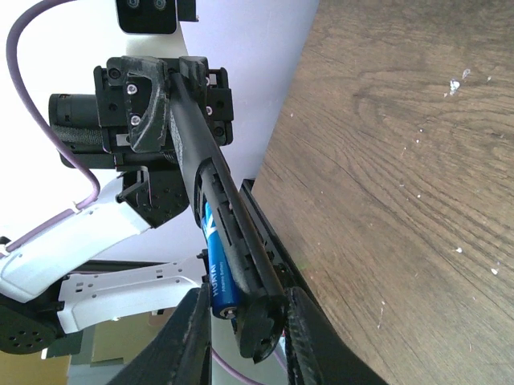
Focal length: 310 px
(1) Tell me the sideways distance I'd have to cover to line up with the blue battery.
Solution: 1.1 cm to the left.
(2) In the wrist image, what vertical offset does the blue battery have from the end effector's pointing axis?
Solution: 0.6 cm up.
